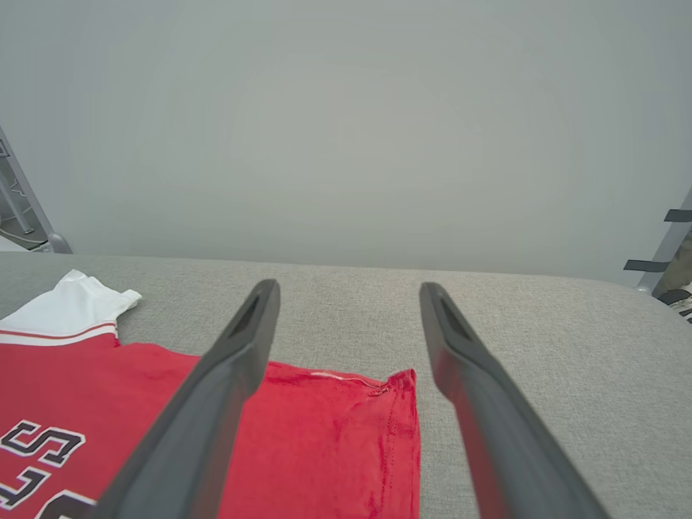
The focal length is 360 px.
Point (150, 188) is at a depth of 55.2 cm.
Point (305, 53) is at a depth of 43.0 cm.
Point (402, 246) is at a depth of 55.7 cm.
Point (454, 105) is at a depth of 44.5 cm.
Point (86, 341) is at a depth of 29.5 cm.
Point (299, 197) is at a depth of 53.0 cm.
